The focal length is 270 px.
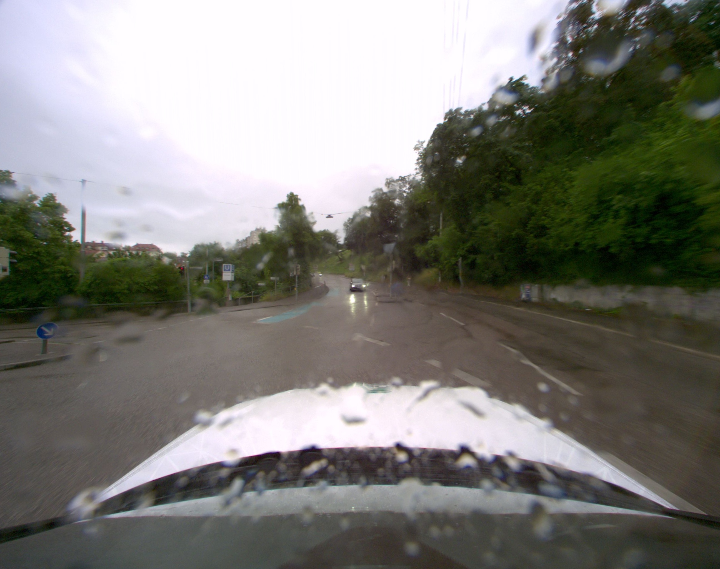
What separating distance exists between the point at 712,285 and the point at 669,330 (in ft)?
5.86

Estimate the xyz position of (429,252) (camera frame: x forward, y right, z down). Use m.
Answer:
(31.85, 7.61, -3.55)

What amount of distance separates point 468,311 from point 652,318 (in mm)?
6051

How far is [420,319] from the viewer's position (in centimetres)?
1070

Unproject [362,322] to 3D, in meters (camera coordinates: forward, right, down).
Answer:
(10.09, -0.08, 1.48)

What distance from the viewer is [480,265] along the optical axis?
78.7ft

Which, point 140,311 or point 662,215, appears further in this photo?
point 140,311

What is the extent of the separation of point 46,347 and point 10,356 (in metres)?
1.51

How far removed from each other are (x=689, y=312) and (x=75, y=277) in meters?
31.3

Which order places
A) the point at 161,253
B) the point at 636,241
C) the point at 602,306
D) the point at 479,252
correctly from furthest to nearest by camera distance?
the point at 479,252 → the point at 161,253 → the point at 602,306 → the point at 636,241

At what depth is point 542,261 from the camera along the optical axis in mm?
15431

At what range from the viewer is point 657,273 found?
359 inches

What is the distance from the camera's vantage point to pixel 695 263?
8141 mm

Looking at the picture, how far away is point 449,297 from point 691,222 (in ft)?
46.9

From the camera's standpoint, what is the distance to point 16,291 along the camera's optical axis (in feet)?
58.1

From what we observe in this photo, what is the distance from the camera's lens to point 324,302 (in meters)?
19.7

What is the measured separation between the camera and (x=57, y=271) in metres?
18.3

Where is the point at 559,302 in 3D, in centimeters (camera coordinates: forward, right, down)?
(1424, 1028, 103)

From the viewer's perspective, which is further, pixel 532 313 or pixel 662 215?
pixel 532 313

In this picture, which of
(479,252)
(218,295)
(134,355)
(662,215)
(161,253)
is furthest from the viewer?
(218,295)

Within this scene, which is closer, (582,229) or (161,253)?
(582,229)

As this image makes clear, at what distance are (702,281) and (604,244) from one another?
3.12m

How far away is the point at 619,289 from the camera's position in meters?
10.6
